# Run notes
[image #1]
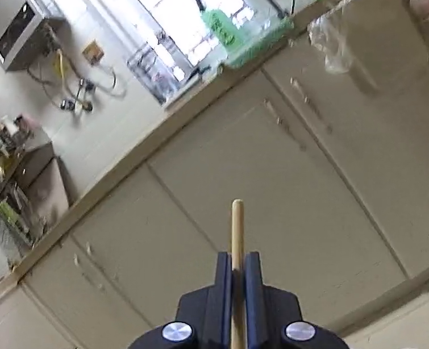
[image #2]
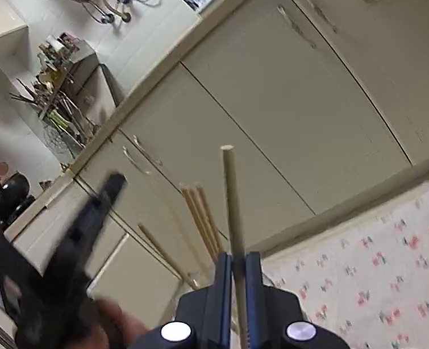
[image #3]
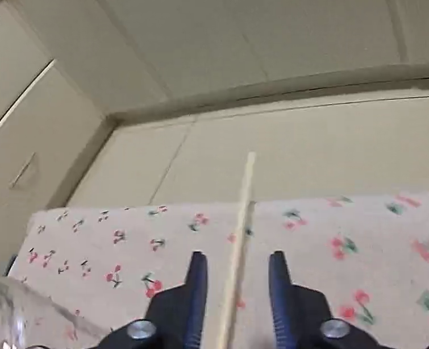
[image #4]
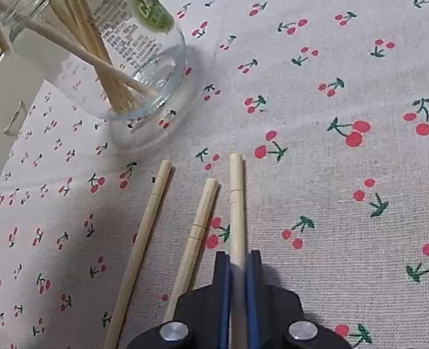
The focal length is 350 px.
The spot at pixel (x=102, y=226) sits 0.20m from the camera.
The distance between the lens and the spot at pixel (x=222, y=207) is 0.16m.
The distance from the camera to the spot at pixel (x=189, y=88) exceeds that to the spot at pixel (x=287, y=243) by 0.08m.
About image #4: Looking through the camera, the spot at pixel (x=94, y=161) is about 0.24m away.
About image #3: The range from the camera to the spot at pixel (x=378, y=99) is 0.80m.
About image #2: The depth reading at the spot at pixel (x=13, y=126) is 1.95m.
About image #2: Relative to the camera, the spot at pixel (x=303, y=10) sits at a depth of 0.83m.
